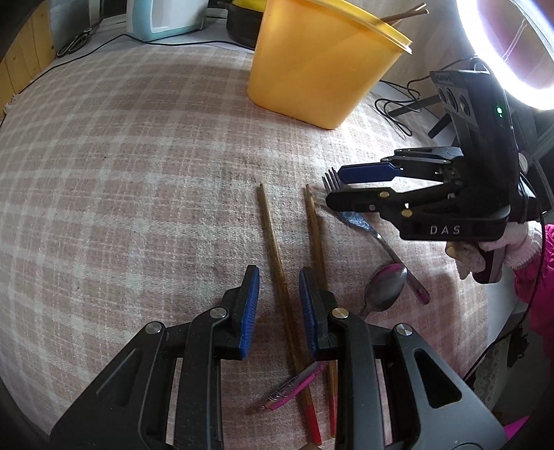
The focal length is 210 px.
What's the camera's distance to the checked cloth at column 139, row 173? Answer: 5.9 inches.
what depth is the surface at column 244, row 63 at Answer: 10.2 inches.
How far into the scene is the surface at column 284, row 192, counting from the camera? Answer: 7.4 inches.
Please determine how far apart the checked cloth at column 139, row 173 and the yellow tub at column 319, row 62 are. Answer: 7.4 inches.
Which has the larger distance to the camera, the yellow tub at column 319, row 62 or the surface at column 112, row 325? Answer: The yellow tub at column 319, row 62.
